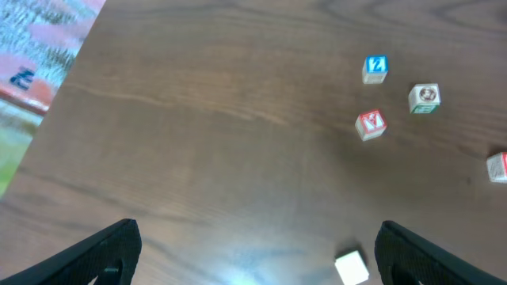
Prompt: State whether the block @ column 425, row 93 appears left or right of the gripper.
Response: right

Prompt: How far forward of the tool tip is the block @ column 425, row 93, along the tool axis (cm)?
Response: 28.8

